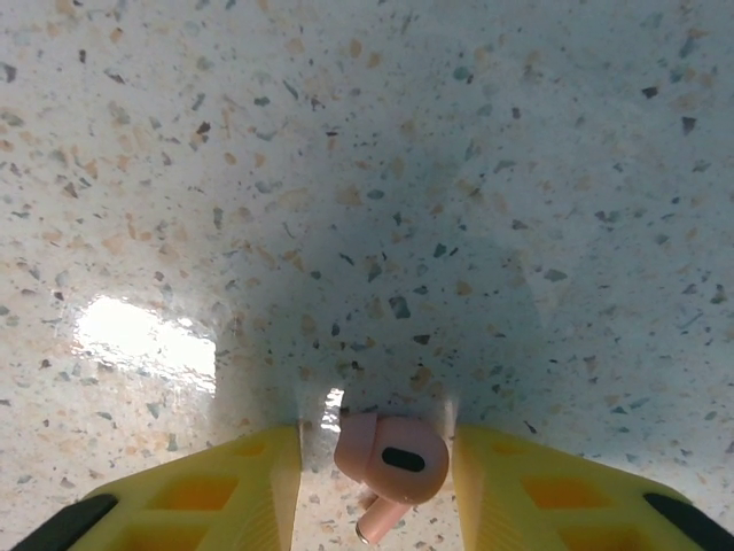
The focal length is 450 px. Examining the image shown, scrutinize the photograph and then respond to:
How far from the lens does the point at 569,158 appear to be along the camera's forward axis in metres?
0.07

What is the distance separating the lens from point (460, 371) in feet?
0.28

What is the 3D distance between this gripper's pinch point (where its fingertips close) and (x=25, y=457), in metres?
0.07

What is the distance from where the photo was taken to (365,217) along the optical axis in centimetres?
7.7

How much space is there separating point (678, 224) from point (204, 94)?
82 millimetres

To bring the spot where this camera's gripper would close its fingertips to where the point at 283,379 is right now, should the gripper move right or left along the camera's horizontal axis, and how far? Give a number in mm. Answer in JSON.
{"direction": "left", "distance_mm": 18}

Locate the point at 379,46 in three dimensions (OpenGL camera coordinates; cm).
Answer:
(0.2, 3.5, -6.8)

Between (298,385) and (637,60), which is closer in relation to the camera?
(637,60)

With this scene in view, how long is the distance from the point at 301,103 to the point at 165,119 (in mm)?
22

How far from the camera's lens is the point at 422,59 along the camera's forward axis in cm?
6.8

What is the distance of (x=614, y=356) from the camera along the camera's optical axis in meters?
0.09

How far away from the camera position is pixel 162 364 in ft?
0.29

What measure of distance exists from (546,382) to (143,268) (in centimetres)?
7.9

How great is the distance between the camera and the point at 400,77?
0.07 metres

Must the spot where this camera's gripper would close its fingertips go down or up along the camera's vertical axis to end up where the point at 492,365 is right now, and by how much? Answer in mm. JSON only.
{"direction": "up", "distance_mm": 18}

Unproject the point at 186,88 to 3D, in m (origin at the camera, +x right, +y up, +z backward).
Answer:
(-0.029, 0.030, -0.070)

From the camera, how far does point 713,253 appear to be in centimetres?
7.8

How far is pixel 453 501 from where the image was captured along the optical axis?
9.8 centimetres

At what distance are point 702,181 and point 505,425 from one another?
56 millimetres

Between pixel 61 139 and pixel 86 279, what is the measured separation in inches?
0.96

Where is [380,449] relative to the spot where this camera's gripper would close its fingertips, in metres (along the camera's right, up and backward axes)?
(0.001, 0.003, 0.010)

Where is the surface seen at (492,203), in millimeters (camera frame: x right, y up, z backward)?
(21, 13, -76)

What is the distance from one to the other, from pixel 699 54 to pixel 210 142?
7.7cm
